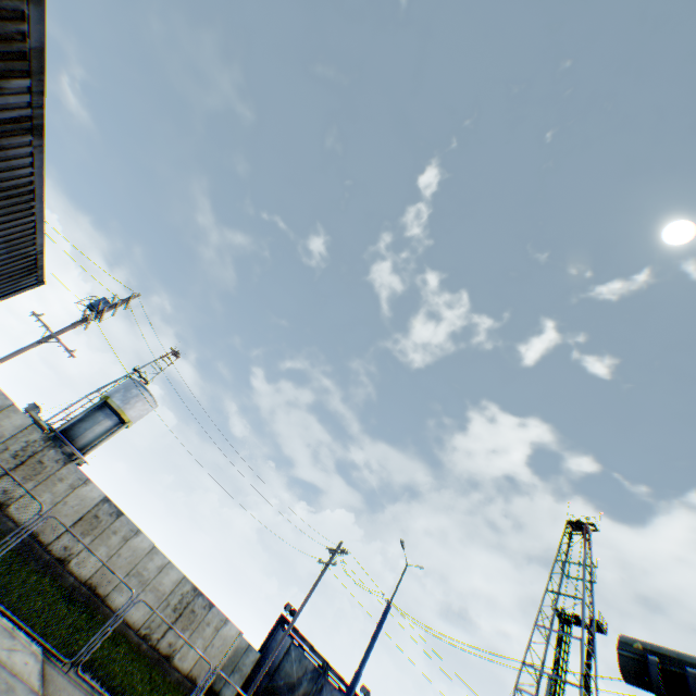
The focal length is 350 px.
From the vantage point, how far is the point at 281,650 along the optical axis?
24.4m

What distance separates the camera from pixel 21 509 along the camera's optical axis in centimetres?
1570

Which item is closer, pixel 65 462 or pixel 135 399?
pixel 65 462

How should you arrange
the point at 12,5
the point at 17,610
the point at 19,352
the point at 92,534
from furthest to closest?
1. the point at 92,534
2. the point at 19,352
3. the point at 17,610
4. the point at 12,5

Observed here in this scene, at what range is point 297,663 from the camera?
2495 centimetres

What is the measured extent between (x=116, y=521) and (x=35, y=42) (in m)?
19.9

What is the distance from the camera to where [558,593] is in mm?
38656

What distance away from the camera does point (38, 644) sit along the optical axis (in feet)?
31.6

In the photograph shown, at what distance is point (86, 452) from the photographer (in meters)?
31.6

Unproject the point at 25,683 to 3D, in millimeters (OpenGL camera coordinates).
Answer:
(-6989, -7272, -7543)

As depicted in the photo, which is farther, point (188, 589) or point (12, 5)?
point (188, 589)

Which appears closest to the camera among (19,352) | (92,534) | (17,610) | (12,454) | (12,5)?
(12,5)

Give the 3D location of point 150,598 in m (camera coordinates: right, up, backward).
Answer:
(-10.14, -12.88, -17.88)

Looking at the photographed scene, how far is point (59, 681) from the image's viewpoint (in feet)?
29.0

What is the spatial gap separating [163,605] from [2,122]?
21.6 meters

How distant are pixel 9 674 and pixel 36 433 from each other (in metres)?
12.4

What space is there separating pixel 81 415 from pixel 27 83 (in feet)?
114

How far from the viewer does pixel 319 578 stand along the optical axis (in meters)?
19.3

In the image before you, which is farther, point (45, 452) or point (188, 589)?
point (188, 589)

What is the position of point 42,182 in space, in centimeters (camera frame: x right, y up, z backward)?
(-625, 340, -712)

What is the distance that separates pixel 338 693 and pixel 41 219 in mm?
35032

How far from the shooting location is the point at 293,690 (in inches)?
958

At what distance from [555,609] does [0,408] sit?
176ft
